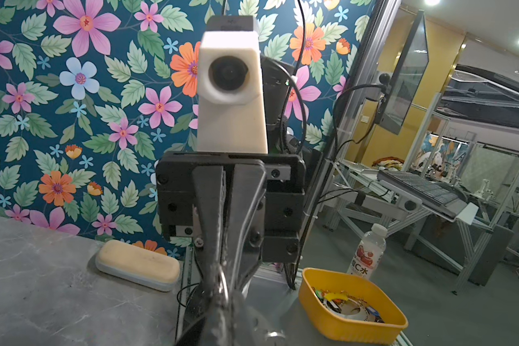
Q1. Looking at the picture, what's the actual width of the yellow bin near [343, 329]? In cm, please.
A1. Approximately 25.6 centimetres.

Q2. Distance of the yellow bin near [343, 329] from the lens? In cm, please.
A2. Maybe 59.1 centimetres.

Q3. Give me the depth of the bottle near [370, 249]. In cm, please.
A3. The bottle near [370, 249] sits about 79.9 centimetres away.

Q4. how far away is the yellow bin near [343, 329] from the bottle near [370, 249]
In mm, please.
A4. Somewhere around 282 millimetres.

